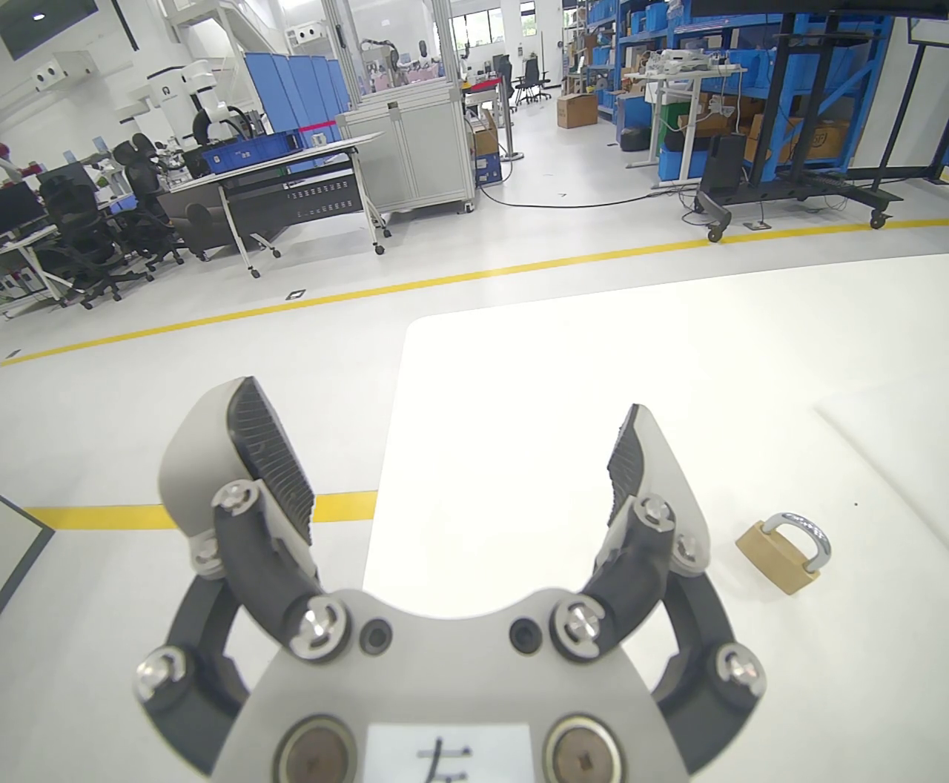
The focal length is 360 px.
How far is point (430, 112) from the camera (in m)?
2.599
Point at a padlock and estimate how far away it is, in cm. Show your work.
Pixel: (787, 551)
Edges: (761, 521), (817, 577)
Span in the image = sqrt((817 - 761)^2 + (577 - 521)^2) = 79 px
Real span ≈ 4.5 cm
Depth = focal length * real span / span in the image = 360 * 4.5 / 79 = 20.5 cm
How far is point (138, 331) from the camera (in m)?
2.536
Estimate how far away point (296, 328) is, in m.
2.079
